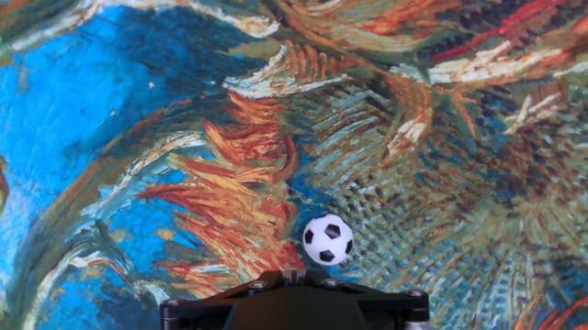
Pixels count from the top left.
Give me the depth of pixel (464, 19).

29.6 cm

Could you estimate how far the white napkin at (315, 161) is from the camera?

I can't spot any white napkin.

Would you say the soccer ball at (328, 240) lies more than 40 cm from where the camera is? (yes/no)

no

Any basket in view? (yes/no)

no

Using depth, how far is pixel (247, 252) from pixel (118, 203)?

10.3 cm

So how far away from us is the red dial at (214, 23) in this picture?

I don't see a red dial.

